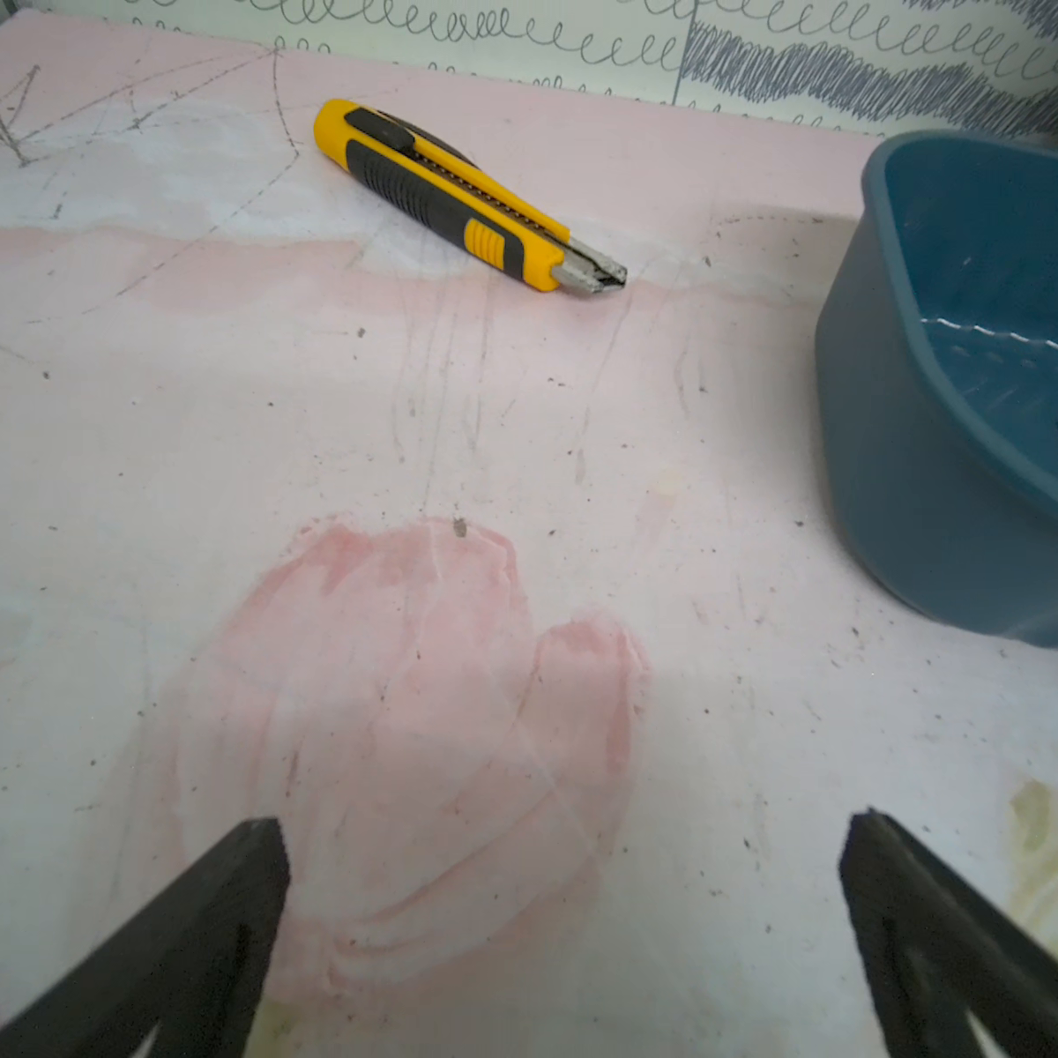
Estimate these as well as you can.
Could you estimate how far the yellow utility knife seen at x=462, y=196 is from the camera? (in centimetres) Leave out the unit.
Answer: 23.3
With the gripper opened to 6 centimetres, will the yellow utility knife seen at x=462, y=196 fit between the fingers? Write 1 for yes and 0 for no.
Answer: 1
